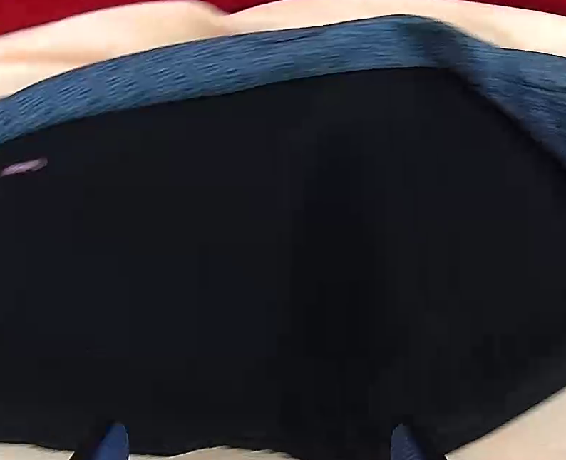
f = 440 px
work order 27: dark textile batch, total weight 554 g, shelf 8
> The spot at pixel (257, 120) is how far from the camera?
Seen from the camera, the spot at pixel (257, 120) lies at a depth of 20.0 cm.
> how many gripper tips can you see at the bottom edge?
two
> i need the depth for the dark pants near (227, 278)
The dark pants near (227, 278) is at a depth of 17.6 cm.
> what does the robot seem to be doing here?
handling fabric, maybe folding it
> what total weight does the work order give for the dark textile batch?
the work order gives a total weight of 554 g.
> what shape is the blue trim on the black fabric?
a long, bent strip
